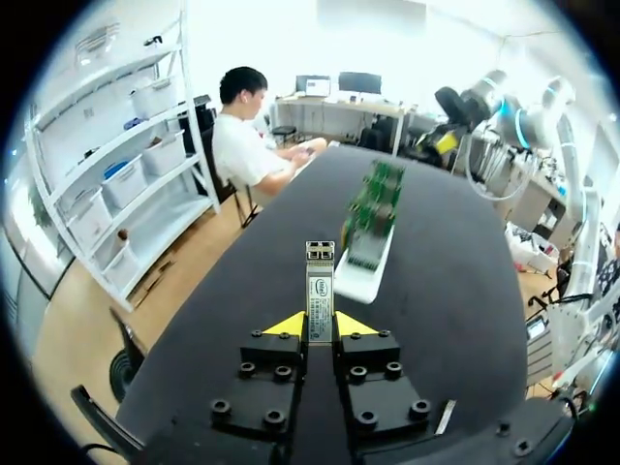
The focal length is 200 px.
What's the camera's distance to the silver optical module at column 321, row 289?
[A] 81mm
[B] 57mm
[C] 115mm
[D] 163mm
[C]
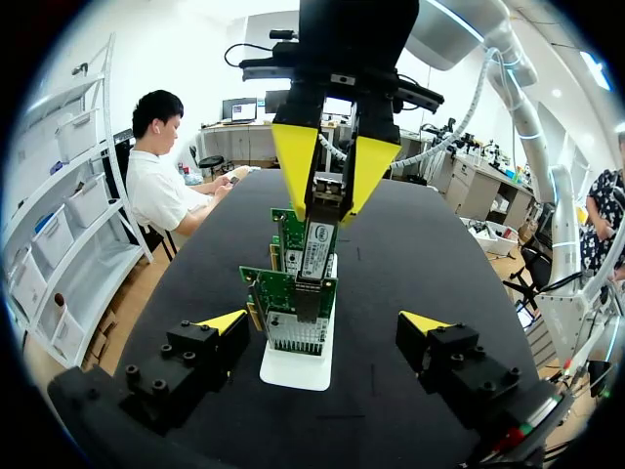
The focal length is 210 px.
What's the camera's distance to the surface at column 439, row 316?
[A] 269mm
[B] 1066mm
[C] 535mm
[A]
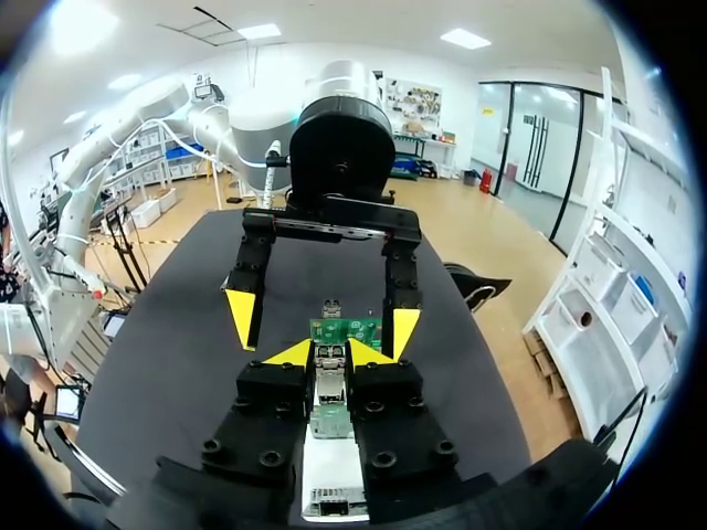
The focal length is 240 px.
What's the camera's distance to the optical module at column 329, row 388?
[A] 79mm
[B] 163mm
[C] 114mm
[C]
